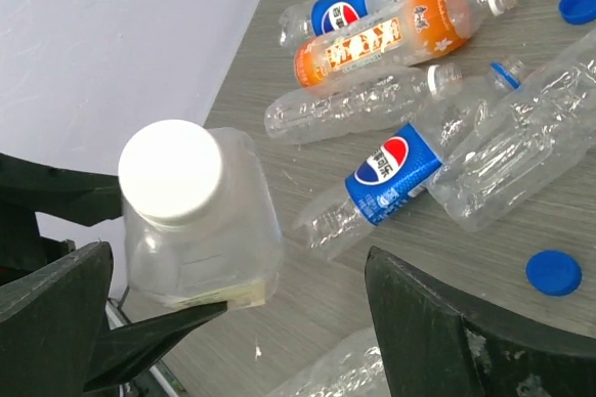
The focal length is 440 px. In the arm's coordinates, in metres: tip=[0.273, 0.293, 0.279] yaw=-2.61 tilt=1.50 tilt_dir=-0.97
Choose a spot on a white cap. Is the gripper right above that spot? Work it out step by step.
White cap: at (170, 163)
Spot straight below the gripper: (516, 379)
Error right in the image ≈ -0.011 m
Error up in the image ≈ 0.034 m
Image right, in the arm's axes = (cos(yaw), sin(yaw)) = (cos(-2.61), sin(-2.61)) = (-0.862, -0.507)
Image up, in the arm's axes = (-sin(yaw), cos(yaw)) = (0.507, -0.862)
Move = error right · image right + error up · image up = -0.011 · (-0.862, -0.507) + 0.034 · (0.507, -0.862) = (0.027, -0.024) m
Goal = tip + move = (0.273, 0.293) + (0.027, -0.024) = (0.300, 0.269) m
Length of the move = √(0.027² + (-0.024)²) = 0.036 m
Lined up (within 0.02 m)? 0.036 ≥ 0.02, so no
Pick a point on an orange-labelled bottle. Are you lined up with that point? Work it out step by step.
Orange-labelled bottle: at (424, 25)
Spot straight below the gripper: (516, 379)
Error right in the image ≈ 0.039 m, after correcting for the viewing angle (in raw pixels, the point is left of the landing spot)
Error up in the image ≈ 0.283 m
Image right, in the arm's axes = (cos(yaw), sin(yaw)) = (cos(-2.61), sin(-2.61)) = (-0.862, -0.507)
Image up, in the arm's axes = (-sin(yaw), cos(yaw)) = (0.507, -0.862)
Move = error right · image right + error up · image up = 0.039 · (-0.862, -0.507) + 0.283 · (0.507, -0.862) = (0.110, -0.264) m
Goal = tip + move = (0.273, 0.293) + (0.110, -0.264) = (0.383, 0.029) m
Length of the move = √(0.110² + (-0.264)²) = 0.286 m
Lined up (within 0.02 m)? 0.286 ≥ 0.02, so no
